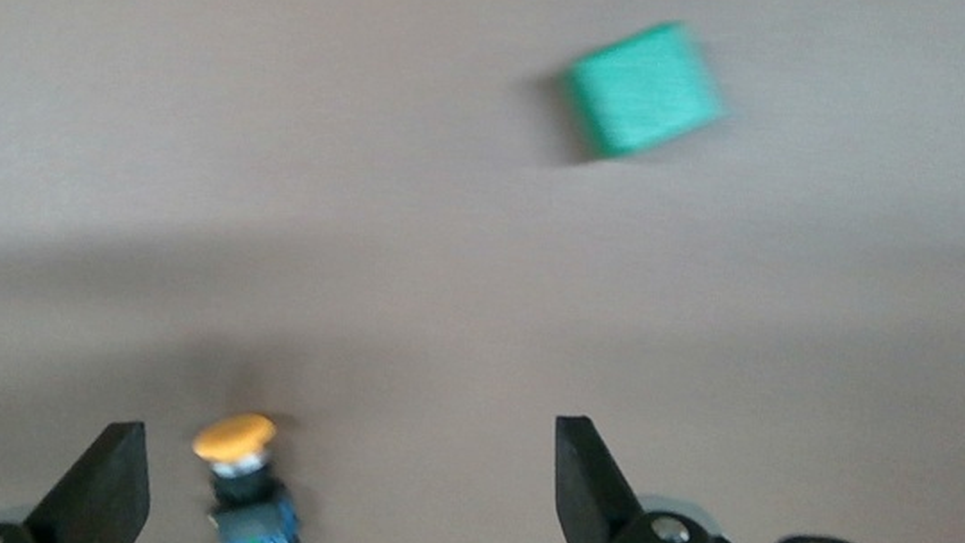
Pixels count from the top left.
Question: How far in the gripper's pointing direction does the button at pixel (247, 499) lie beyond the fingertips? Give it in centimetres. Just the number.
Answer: 17

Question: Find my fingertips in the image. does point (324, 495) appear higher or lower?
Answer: lower

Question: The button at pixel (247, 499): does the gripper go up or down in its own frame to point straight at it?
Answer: down

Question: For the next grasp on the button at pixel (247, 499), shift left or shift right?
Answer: left

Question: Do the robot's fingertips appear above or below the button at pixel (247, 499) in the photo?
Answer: above

